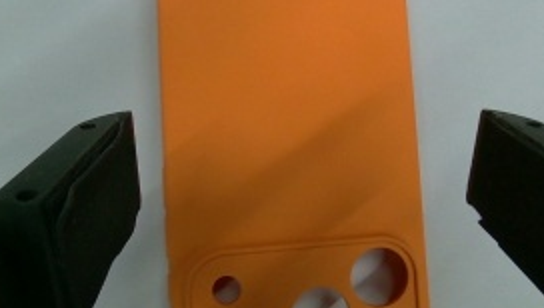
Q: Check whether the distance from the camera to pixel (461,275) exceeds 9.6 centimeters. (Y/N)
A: Y.
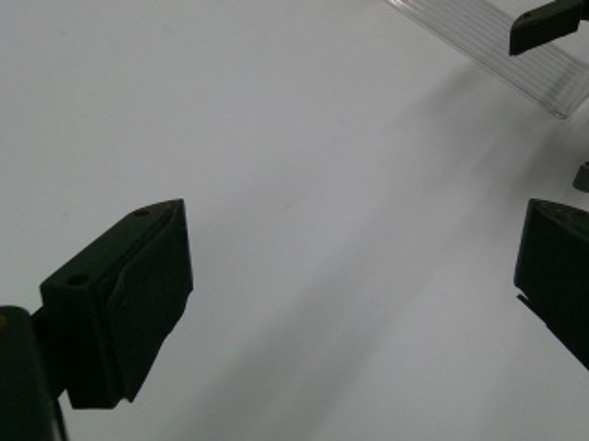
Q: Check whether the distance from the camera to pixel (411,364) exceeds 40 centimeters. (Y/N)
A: N.
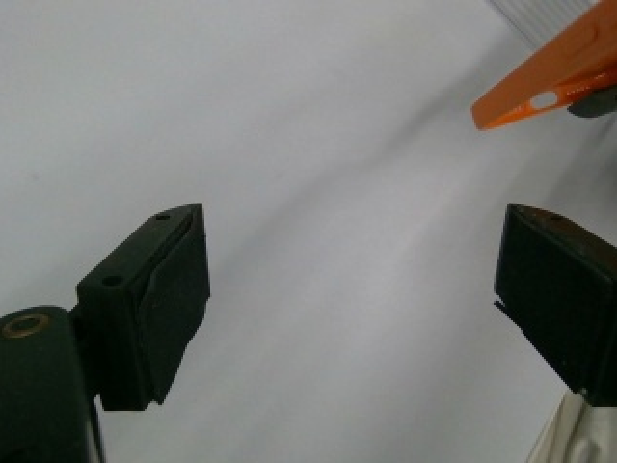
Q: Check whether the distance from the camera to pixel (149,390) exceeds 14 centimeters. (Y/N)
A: N.
